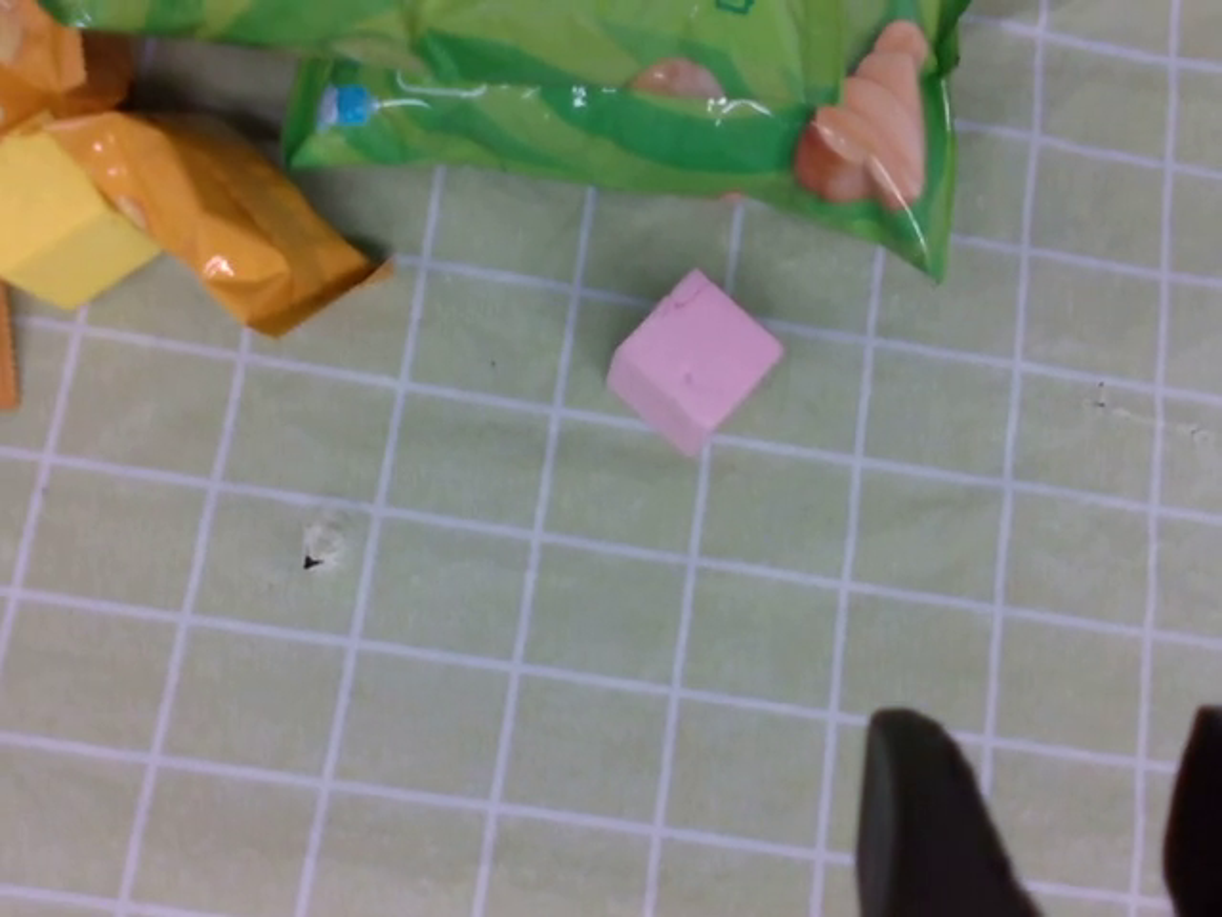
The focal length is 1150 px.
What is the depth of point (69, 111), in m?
0.309
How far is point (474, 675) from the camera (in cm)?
33.8
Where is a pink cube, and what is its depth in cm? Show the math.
Position in the image: (694, 362)
Edge pixels: (642, 418), (740, 308)
Span in the image = sqrt((740 - 642)^2 + (418 - 308)^2) = 147 px
True span ≈ 4.5 cm
Distance from the camera = focal length * true span / span in the image = 1150 * 4.5 / 147 = 35.2 cm
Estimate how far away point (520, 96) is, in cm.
32.5
